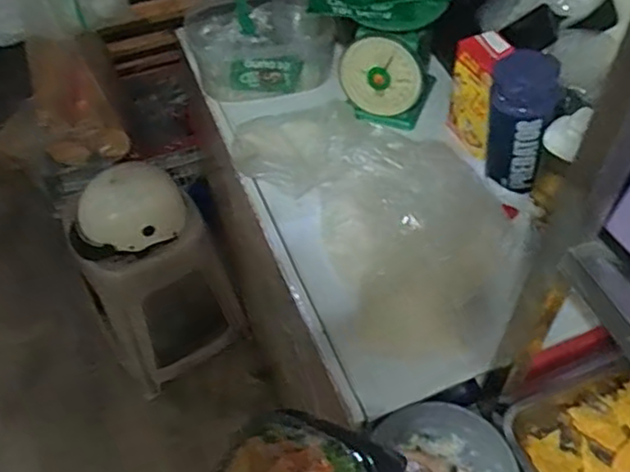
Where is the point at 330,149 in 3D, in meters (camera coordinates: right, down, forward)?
(0.024, -0.131, 0.978)

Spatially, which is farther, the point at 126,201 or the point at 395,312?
the point at 126,201

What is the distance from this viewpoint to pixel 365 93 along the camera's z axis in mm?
1098

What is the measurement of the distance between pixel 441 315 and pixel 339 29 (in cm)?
54.6

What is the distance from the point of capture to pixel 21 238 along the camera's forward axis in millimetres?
2002

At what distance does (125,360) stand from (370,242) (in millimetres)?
1078

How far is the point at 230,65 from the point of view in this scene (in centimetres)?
109.4

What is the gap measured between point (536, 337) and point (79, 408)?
4.300 feet

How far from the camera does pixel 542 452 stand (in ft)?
2.600

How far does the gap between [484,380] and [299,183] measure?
1.284 ft

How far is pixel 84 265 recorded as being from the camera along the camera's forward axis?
1549mm

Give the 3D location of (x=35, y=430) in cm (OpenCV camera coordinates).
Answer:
(-68.6, 48.0, 162.8)

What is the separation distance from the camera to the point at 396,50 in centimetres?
102.7

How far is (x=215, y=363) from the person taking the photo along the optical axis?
6.240 feet

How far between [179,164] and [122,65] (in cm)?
35.4

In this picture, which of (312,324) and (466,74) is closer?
(312,324)

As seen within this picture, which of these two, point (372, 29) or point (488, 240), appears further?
point (372, 29)

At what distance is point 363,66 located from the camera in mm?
1054

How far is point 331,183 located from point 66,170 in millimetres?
1204

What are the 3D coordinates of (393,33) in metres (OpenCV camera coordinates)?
(0.122, -0.316, 1.005)

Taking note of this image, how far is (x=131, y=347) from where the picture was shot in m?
1.738

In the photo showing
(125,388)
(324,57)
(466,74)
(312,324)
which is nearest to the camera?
(312,324)

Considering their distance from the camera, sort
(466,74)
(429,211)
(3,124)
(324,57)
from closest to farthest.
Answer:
1. (429,211)
2. (466,74)
3. (324,57)
4. (3,124)
